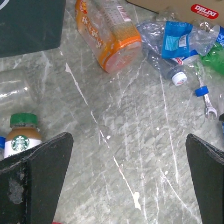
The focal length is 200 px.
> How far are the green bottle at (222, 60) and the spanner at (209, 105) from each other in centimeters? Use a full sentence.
A straight line from the green bottle at (222, 60) to the spanner at (209, 105) would be 11.9 cm long.
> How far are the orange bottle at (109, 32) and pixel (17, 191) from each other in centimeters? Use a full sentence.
A straight line from the orange bottle at (109, 32) to pixel (17, 191) would be 32.2 cm long.
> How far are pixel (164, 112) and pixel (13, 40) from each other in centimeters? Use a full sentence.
A straight line from pixel (164, 112) to pixel (13, 40) would be 32.2 cm long.
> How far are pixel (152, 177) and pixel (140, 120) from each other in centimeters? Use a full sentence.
A straight line from pixel (152, 177) to pixel (140, 120) would be 12.0 cm long.
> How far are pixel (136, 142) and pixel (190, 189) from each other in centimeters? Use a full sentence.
A straight line from pixel (136, 142) to pixel (190, 189) would be 15.5 cm long.
